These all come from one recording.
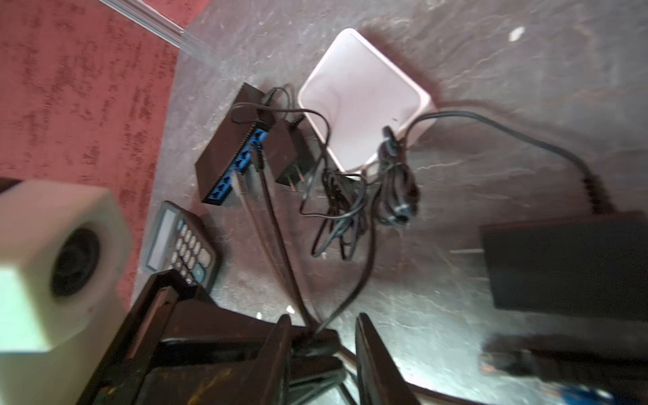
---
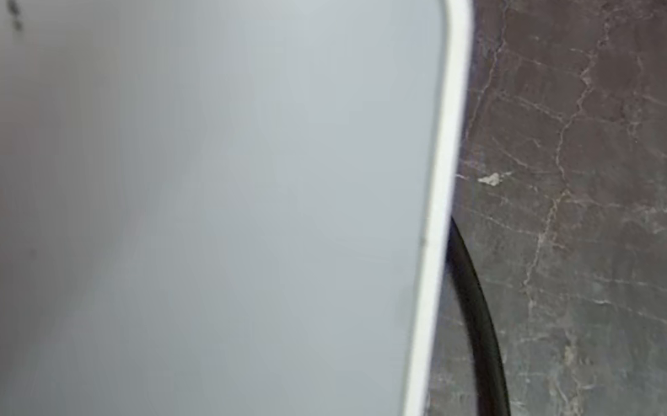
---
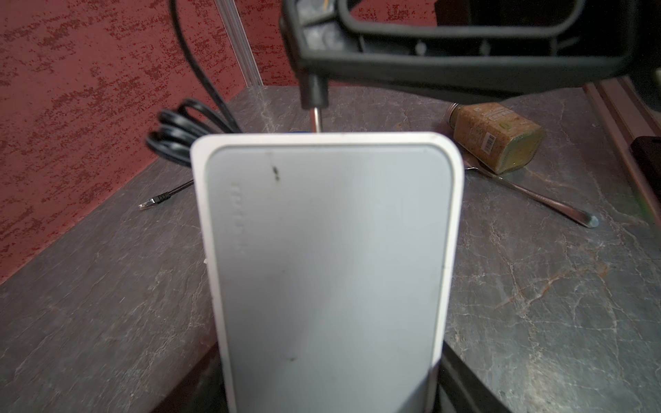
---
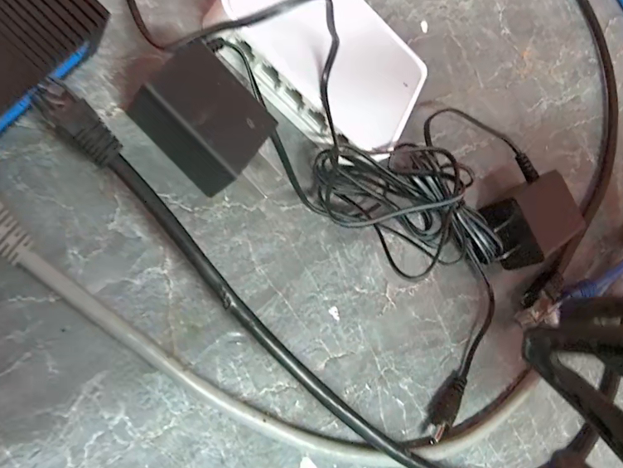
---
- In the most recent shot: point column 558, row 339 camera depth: 25.6 centimetres
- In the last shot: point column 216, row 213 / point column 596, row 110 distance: 32.2 centimetres
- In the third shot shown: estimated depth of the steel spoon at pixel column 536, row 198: 25.6 centimetres
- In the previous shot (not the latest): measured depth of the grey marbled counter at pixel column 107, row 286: 28.4 centimetres
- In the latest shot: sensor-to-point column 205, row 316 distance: 21.9 centimetres
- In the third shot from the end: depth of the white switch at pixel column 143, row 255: 6.4 centimetres
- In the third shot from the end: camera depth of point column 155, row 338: 6.8 centimetres
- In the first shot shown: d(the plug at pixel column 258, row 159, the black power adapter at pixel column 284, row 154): 5.4 centimetres
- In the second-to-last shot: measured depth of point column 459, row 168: 6.2 centimetres
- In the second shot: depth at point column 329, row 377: 7.7 centimetres
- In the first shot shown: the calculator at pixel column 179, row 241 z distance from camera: 32.8 centimetres
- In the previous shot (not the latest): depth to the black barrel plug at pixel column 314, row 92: 6.2 centimetres
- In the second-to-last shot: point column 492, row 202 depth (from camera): 26.5 centimetres
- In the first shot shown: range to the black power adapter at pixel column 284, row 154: 20.9 centimetres
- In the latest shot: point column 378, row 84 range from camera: 27.2 centimetres
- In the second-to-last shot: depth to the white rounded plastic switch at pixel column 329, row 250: 6.5 centimetres
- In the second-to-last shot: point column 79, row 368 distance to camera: 22.7 centimetres
